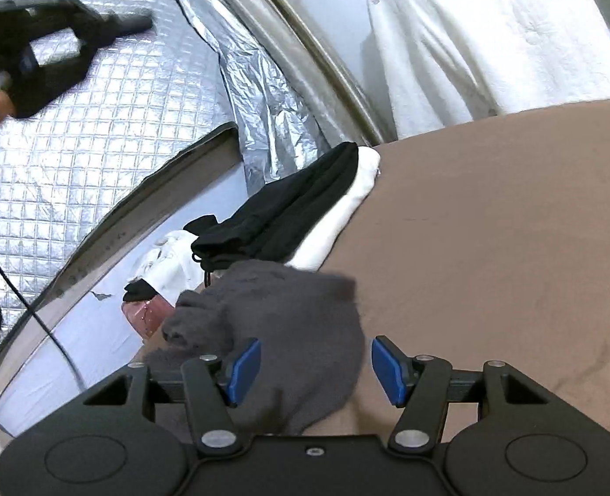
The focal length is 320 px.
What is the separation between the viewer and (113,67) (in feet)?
2.609

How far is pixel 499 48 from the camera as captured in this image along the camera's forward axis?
2.117ft

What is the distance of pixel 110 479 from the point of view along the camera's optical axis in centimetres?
3.8

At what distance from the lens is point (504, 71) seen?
2.189ft

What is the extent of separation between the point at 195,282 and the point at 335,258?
1.352 ft

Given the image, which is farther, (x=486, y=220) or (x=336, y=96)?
(x=336, y=96)

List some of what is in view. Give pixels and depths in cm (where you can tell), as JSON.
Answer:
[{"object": "brown sheet", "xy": [517, 251], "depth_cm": 29.9}, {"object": "folded black garment", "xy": [293, 212], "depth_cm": 52.7}, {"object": "crumpled grey garment", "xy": [293, 339]}, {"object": "black cable", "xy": [36, 318]}, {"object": "white garment", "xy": [473, 41], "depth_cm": 67.2}]

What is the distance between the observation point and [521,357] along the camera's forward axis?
0.696ft

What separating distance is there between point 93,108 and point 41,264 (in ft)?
1.602

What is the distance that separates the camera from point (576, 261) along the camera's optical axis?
0.237 m

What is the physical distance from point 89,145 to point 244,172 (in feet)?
1.909

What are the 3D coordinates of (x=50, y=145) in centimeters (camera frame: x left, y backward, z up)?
(75.5, -71.6, 32.1)

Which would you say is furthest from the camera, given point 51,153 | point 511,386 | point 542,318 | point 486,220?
point 51,153

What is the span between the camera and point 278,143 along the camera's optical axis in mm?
1159

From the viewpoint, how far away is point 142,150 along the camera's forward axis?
849 millimetres

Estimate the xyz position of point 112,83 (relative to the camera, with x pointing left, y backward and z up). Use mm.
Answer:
(599, -800, 524)

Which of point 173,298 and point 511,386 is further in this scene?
point 173,298

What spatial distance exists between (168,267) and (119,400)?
0.720 meters
